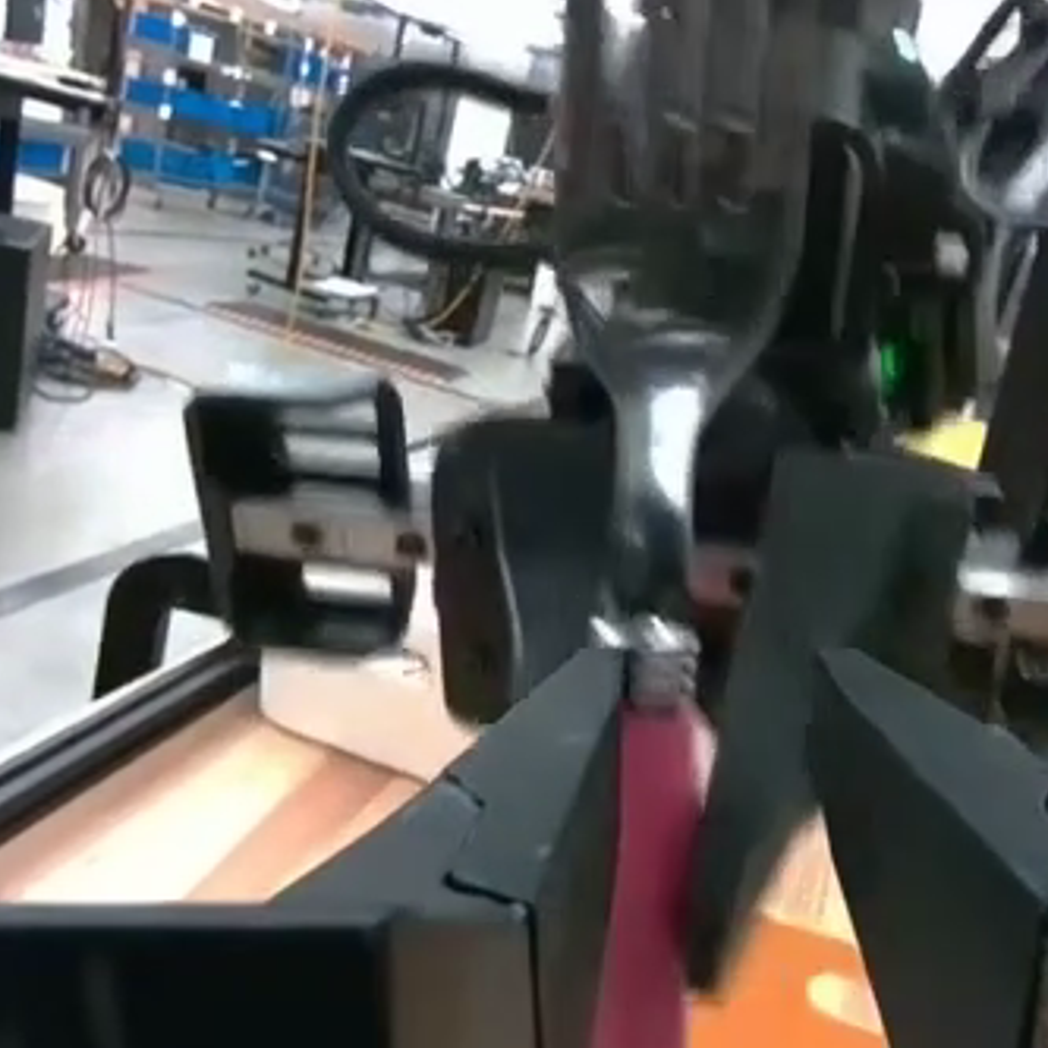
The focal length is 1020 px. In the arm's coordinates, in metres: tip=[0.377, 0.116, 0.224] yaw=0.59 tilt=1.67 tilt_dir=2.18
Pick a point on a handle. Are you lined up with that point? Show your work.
Handle: pixel (659, 810)
Going straight down, the gripper lands at: (680, 855)
Offset right in the picture ~ -0.003 m
Offset up in the picture ~ 0.002 m
Picture right, in the arm's axes = (cos(yaw), sin(yaw)) = (cos(0.59), sin(0.59)) = (0.831, 0.556)
Picture up, in the arm's axes = (-sin(yaw), cos(yaw)) = (-0.556, 0.831)
Move = offset right * picture right + offset up * picture up = -0.003 * (0.831, 0.556) + 0.002 * (-0.556, 0.831) = (-0.004, 0.000) m
Target = tip + move = (0.377, 0.116) + (-0.004, 0.000) = (0.373, 0.116) m
Distance to move = sqrt((-0.004)**2 + 0.000**2) = 0.004 m
Lined up (within 0.02 m)? 0.004 < 0.02, so yes
